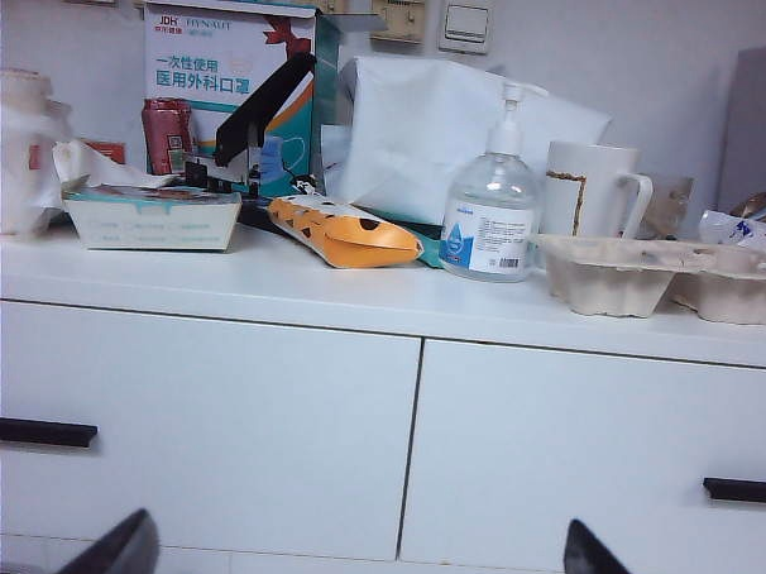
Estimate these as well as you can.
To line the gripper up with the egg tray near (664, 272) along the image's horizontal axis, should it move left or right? Right
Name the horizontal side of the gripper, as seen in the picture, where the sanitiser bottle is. Right
